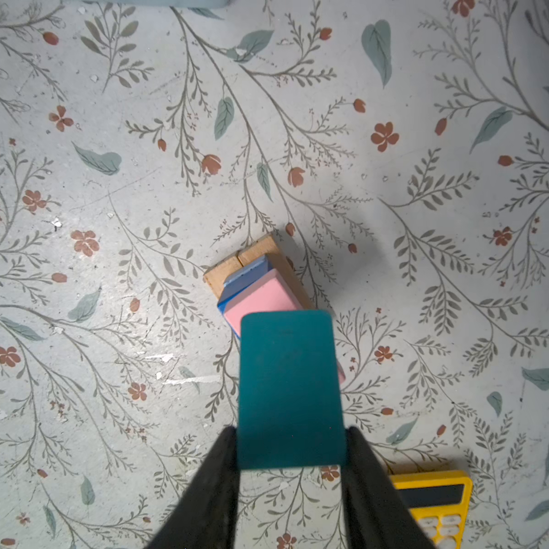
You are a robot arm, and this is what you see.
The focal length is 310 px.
- Reading the image from left to right, which do you come to first, the pink block @ (269, 296) or the yellow calculator?
A: the pink block
B: the yellow calculator
- A: the pink block
- To get the yellow calculator out of the picture by the longest sideways route, do I slide it left or right?
A: right
B: left
- B: left
- Relative to the yellow calculator, does the pink block @ (269, 296) belong to the background or the foreground of the shot?
A: the foreground
B: the background
- A: the foreground
- Treating the image as a 2D array with row 0 at the bottom, is the pink block @ (269, 296) in a higher-numbered row than the teal block @ (291, 422)?
A: yes
B: no
- A: yes
